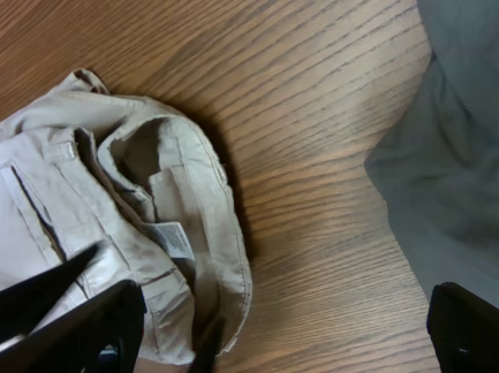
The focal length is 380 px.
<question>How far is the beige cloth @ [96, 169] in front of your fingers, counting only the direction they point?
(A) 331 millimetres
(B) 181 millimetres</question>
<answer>B</answer>
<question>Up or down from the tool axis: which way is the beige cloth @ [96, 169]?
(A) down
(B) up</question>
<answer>A</answer>
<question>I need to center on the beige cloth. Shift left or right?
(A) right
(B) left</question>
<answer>B</answer>
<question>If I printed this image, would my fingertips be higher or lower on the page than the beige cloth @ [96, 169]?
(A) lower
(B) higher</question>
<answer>A</answer>
